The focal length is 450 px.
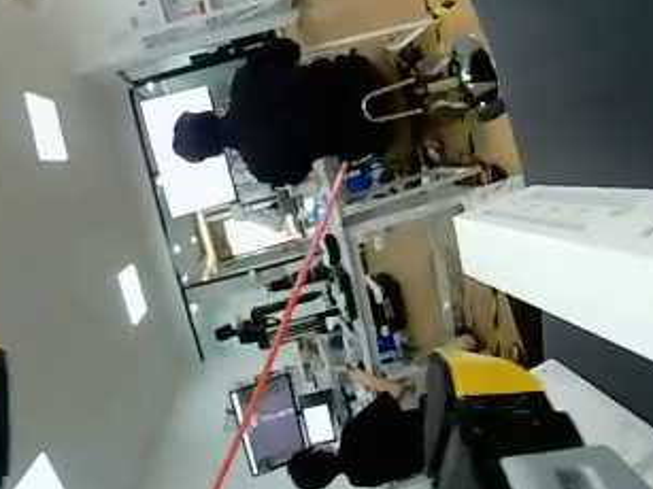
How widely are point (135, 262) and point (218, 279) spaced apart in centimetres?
135.6

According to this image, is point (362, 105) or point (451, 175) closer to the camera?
point (362, 105)

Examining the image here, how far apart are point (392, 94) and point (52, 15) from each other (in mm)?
3932

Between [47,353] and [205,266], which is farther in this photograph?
[205,266]

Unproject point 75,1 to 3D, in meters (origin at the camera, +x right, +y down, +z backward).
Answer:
(-2.649, -2.617, -3.768)

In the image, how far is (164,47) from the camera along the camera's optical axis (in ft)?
13.752

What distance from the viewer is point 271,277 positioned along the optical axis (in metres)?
6.130

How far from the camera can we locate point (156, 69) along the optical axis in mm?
5151

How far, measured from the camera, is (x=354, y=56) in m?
1.541

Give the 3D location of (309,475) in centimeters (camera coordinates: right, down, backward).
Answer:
(-1.9, 107.4, -189.5)

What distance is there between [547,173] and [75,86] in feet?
15.493

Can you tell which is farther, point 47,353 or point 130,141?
point 130,141

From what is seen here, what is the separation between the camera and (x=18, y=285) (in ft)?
7.686

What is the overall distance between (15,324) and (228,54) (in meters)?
4.319

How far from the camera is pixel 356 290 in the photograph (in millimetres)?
1954

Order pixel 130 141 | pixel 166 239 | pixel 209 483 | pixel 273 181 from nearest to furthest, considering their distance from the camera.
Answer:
1. pixel 273 181
2. pixel 209 483
3. pixel 130 141
4. pixel 166 239

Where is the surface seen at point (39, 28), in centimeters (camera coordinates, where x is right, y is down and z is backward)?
(-257.3, -193.5, -311.9)

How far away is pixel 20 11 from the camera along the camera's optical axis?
2.737 meters

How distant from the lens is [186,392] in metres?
5.258

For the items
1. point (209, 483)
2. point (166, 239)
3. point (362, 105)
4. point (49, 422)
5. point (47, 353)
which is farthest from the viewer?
point (166, 239)

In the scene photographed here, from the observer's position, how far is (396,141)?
1.635 meters

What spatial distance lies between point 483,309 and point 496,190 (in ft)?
3.167

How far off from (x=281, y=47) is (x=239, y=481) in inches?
132.47
